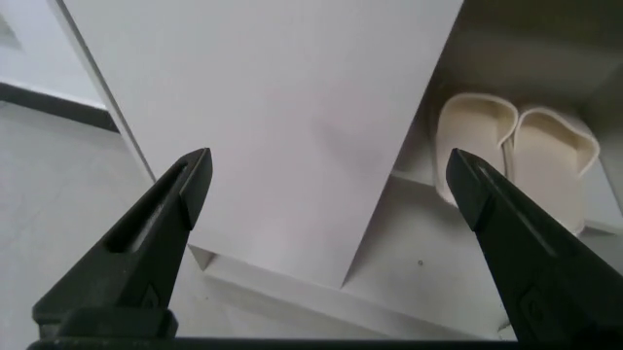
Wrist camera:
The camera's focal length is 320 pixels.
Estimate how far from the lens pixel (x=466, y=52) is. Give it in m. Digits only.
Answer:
0.448
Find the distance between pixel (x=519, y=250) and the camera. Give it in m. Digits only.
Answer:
0.086
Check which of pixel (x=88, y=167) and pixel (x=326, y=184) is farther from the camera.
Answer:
pixel (x=88, y=167)
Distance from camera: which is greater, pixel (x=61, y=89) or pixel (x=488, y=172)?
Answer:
pixel (x=61, y=89)
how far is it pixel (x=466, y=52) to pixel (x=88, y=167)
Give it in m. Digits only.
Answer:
0.854
